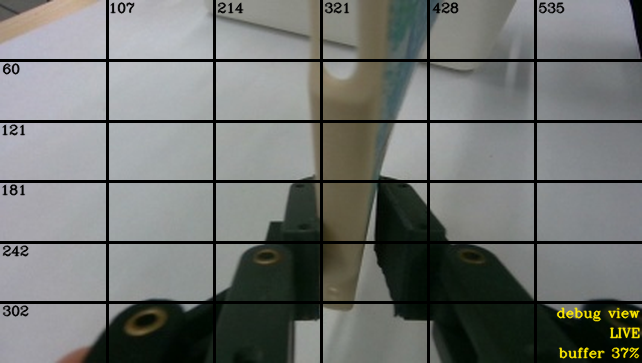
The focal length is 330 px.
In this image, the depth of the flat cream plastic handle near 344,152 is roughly 0.065 meters.
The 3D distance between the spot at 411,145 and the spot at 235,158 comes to 0.116 meters.
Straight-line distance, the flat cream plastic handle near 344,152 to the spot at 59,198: 0.194 meters.
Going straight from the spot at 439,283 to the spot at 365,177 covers 0.030 meters.
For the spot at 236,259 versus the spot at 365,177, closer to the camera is the spot at 365,177.
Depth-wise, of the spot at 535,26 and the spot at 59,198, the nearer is the spot at 59,198.
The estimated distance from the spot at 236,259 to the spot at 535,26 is 0.384 meters.
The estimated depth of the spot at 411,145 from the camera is 0.220 meters.
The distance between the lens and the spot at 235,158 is 0.209 meters.
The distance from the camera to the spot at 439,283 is 0.075 meters.
